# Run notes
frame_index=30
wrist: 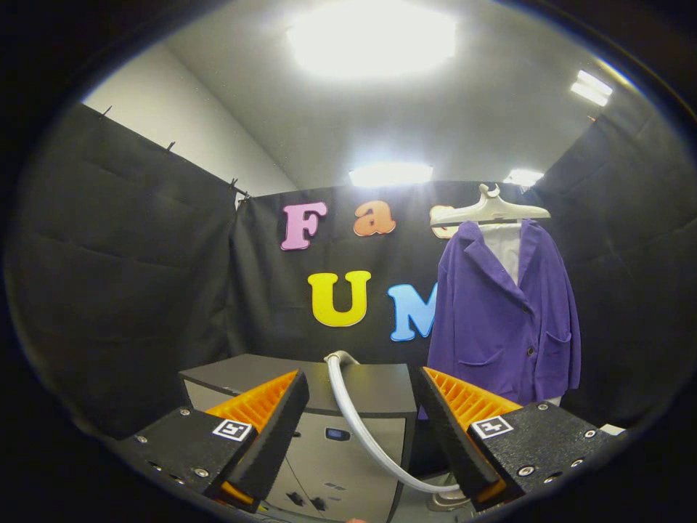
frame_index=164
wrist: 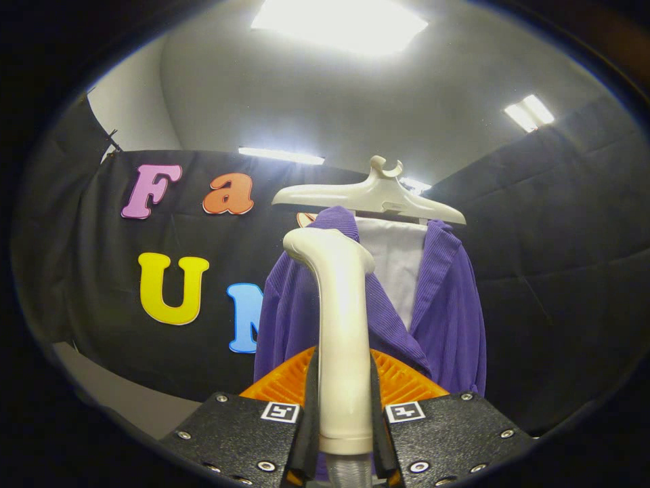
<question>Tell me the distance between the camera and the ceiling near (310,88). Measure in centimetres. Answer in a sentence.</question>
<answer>The camera is 149.5 cm from the ceiling near (310,88).</answer>
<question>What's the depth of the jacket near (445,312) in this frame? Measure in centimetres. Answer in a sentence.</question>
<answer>It's about 28.6 cm away.</answer>
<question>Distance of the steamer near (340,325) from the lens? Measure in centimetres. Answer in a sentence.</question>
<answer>It's roughly 11.5 cm from the lens.</answer>
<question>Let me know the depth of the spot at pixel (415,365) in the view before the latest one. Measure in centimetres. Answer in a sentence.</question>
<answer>The spot at pixel (415,365) in the view before the latest one sits about 98.4 cm away.</answer>
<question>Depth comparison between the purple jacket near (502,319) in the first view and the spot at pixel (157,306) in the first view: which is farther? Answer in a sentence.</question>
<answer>The spot at pixel (157,306) in the first view, it's more distant.</answer>
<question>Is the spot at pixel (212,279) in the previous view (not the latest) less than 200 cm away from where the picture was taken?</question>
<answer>yes</answer>
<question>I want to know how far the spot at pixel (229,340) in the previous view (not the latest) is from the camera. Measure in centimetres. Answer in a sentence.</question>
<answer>That's 103.4 cm.</answer>
